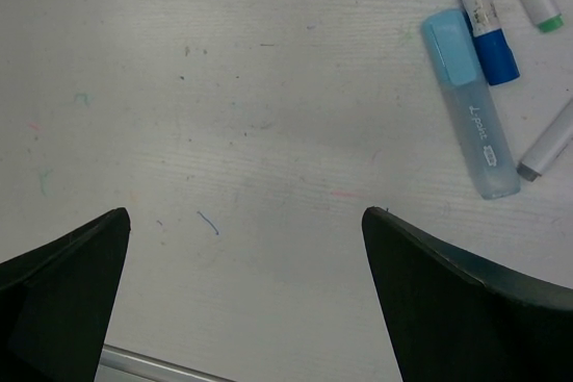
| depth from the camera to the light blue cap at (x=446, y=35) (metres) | 0.239 |
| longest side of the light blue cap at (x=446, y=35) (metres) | 0.044 |
